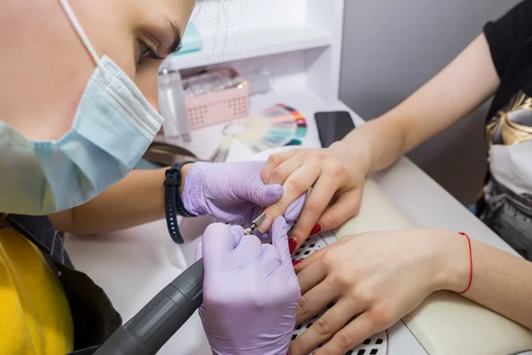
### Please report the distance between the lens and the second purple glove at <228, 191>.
Approx. 0.786 m

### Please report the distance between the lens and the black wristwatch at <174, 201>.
Approx. 0.836 m

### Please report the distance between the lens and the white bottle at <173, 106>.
Approx. 1.036 m

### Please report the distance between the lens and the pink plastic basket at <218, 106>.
Approx. 1.089 m

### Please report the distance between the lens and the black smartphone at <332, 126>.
Approx. 1.030 m

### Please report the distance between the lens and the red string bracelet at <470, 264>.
Approx. 0.687 m

